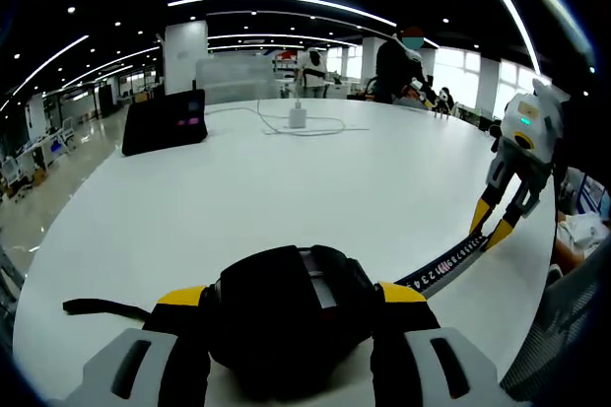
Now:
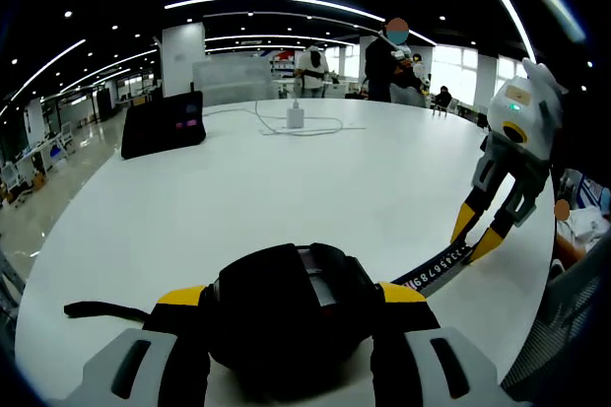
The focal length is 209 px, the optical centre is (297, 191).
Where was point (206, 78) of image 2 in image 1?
[208, 76]
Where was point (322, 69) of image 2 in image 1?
[323, 69]
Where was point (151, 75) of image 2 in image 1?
[153, 72]
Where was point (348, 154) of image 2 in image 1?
[350, 154]
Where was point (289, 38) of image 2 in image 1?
[292, 38]
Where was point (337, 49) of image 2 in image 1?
[340, 50]
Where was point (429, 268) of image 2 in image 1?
[432, 271]
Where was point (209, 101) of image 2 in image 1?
[211, 100]
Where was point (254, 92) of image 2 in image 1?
[256, 91]
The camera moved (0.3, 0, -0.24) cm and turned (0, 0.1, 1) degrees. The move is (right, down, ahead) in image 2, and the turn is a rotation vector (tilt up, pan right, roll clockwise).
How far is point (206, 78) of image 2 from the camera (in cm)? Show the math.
Match in image 1: (208, 76)
Lens distortion: too large to triangulate
Depth ≈ 92.3 cm
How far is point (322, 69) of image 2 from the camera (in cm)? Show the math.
Match in image 1: (323, 69)
Lens distortion: too large to triangulate
Depth ≈ 252.5 cm
